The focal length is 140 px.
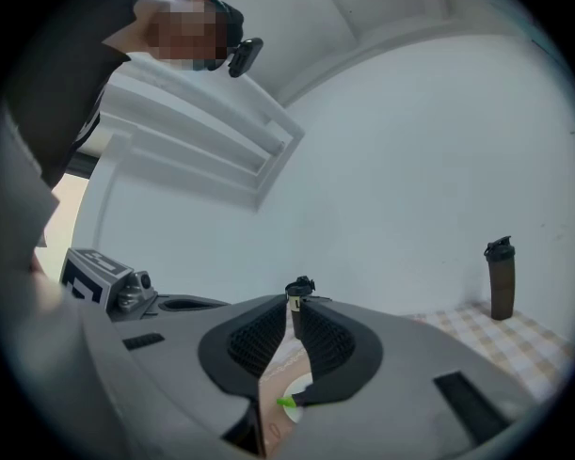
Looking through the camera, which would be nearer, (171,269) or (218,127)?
(171,269)

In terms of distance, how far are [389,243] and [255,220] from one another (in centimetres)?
90.9

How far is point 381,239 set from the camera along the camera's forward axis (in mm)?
518

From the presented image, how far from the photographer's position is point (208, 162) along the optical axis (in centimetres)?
88.4

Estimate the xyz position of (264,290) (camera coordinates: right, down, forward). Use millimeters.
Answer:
(-156, 414, 929)

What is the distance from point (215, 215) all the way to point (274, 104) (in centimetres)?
77.9

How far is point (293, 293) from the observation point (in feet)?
1.418

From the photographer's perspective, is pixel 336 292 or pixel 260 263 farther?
pixel 260 263

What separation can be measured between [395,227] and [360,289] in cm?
29.8

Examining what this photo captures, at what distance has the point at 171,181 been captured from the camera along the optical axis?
679 millimetres

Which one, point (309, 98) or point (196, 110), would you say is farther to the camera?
point (309, 98)

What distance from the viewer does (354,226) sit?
606 mm

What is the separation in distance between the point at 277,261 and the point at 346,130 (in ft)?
2.970

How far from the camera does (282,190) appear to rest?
0.953m

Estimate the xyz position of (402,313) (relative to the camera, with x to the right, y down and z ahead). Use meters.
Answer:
(0.442, 0.332, 0.412)

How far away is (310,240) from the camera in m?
0.754

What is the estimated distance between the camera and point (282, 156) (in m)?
1.002

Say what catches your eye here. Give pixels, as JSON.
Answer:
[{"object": "green stem", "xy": [289, 402]}, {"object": "dark bottle", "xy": [499, 279]}]
